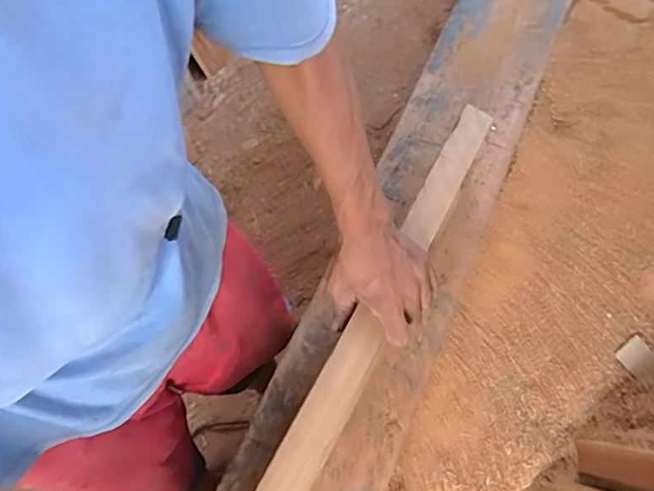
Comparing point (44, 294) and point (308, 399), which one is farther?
point (308, 399)

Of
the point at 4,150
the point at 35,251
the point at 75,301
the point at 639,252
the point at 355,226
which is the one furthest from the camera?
the point at 639,252

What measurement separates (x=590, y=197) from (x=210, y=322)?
55.9 centimetres

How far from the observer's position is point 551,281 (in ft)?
2.410

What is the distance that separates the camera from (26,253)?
31.0 centimetres

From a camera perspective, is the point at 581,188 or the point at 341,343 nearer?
the point at 341,343

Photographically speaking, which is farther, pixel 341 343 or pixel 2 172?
pixel 341 343

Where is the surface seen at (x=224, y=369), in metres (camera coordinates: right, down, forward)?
(-0.142, 0.182, 0.777)

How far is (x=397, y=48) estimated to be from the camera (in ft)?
5.468

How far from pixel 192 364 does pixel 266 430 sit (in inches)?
6.12

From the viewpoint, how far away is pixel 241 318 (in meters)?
0.771

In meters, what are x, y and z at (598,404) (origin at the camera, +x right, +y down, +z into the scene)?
(0.393, 0.229, 0.701)

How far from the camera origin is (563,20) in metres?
0.827

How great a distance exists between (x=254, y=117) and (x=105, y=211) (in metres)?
1.337

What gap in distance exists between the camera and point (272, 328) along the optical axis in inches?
33.62

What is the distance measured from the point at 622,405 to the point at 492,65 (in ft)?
1.787

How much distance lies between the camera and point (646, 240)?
2.369 ft

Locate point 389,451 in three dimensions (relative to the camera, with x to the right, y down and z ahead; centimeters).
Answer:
(7.3, 23.8, 58.6)

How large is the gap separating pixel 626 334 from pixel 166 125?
66.4 centimetres

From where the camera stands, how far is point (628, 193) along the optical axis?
0.737 metres

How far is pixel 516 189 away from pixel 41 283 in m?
0.621

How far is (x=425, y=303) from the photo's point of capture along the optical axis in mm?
566

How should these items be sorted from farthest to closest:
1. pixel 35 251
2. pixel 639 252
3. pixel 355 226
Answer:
pixel 639 252
pixel 355 226
pixel 35 251
